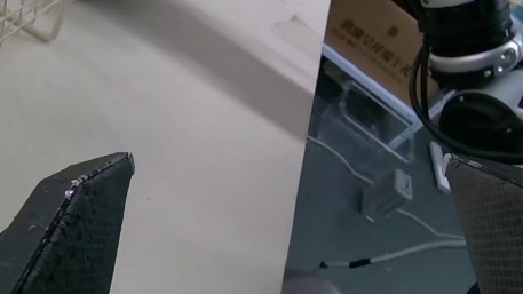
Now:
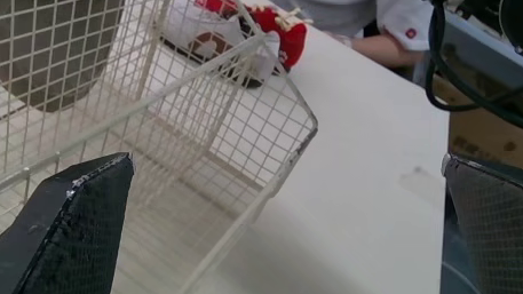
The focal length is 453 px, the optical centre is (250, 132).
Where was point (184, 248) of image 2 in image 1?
out of view
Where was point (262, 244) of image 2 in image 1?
[74, 78]
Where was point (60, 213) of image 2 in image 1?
on the gripper
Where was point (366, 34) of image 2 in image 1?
out of view
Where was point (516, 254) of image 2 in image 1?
on the gripper
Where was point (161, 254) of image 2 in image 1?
out of view
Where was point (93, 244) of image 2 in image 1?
on the gripper
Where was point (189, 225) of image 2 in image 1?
out of view
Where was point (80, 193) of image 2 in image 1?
on the gripper
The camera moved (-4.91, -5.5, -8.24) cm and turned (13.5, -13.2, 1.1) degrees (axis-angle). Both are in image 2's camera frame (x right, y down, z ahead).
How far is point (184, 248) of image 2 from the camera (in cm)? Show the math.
Match in image 1: out of view, so can't triangulate
Depth: about 32.7 cm
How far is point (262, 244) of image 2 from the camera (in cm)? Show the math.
Match in image 1: (74, 78)
Lens distortion: small
Without the rotation = (74, 78) rotated by (-13.5, 13.2, -1.1) degrees = (186, 188)
Shift in x = 186 - 262 = -76 px
Pixels from centre = 186 - 250 = -64 px
Depth = (focal length * move right - pixels from centre * move ahead) / shift = (453 * (-4.91) - (-64) * (-8.24)) / (-76) = (-2224.23 - 527.36) / (-76) = -2751.59 / (-76) = 36.2 cm
